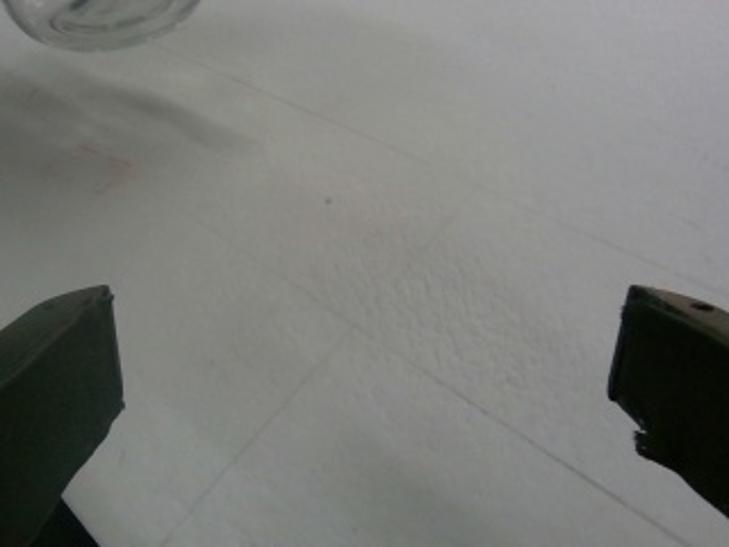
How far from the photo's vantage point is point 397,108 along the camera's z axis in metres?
0.272

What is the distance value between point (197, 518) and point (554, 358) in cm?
13.3

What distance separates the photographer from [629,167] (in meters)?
0.242

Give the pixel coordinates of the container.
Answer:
(103, 17)

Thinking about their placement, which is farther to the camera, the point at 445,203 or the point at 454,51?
the point at 454,51

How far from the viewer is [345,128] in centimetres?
26.3

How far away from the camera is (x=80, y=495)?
0.155 m

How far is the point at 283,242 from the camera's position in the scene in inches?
8.54

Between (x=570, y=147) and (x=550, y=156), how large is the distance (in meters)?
0.012

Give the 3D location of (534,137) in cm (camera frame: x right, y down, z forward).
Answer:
(8.4, -6.8, 25.5)

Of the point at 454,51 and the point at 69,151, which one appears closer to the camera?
the point at 69,151

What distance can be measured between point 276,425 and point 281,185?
4.64 inches

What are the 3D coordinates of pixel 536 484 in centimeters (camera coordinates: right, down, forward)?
(5.3, 6.6, 15.9)

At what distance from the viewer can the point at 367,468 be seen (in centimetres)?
16.1

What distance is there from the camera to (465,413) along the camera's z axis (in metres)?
0.172

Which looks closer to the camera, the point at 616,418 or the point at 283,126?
the point at 616,418

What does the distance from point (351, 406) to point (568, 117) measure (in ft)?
0.624

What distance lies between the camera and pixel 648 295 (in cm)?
8.9
